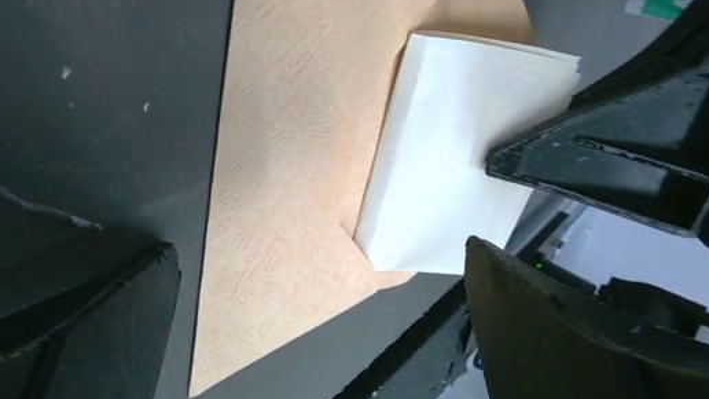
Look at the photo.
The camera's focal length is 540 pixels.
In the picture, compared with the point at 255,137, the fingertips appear lower.
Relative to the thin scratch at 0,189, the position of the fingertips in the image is lower.
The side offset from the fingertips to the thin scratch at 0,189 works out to 6 centimeters left.
